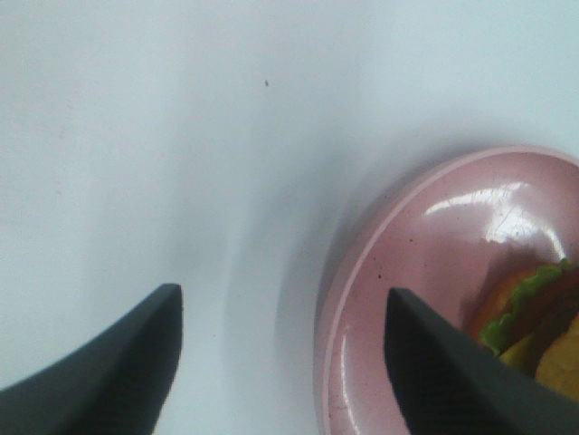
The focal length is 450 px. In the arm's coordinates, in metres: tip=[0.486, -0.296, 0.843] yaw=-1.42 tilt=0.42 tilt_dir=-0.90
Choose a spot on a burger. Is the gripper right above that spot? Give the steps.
Burger: at (533, 315)
Going straight down, the gripper lands at: (220, 247)
Offset right in the image ≈ 0.136 m
Offset up in the image ≈ -0.034 m
Image right, in the arm's axes = (cos(yaw), sin(yaw)) = (cos(-1.42), sin(-1.42)) = (0.150, -0.989)
Image up, in the arm's axes = (-sin(yaw), cos(yaw)) = (0.989, 0.150)
Move = offset right × image right + offset up × image up = 0.136 × (0.150, -0.989) + (-0.034) × (0.989, 0.150) = (-0.013, -0.140) m
Target = tip + move = (0.486, -0.296) + (-0.013, -0.140) = (0.473, -0.436) m
Distance to move = √((-0.013)² + (-0.140)²) = 0.141 m
Lined up (within 0.02 m)? 0.141 ≥ 0.02, so no
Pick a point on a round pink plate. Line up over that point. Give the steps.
Round pink plate: at (425, 237)
Going straight down, the gripper lands at: (220, 247)
Offset right in the image ≈ 0.096 m
Offset up in the image ≈ 0.000 m
Image right, in the arm's axes = (cos(yaw), sin(yaw)) = (cos(-1.42), sin(-1.42)) = (0.150, -0.989)
Image up, in the arm's axes = (-sin(yaw), cos(yaw)) = (0.989, 0.150)
Move = offset right × image right + offset up × image up = 0.096 × (0.150, -0.989) + 0.000 × (0.989, 0.150) = (0.014, -0.095) m
Target = tip + move = (0.486, -0.296) + (0.014, -0.095) = (0.500, -0.391) m
Distance to move = √(0.014² + (-0.095)²) = 0.096 m
Lined up before the move (within 0.02 m)? 0.096 ≥ 0.02, so no
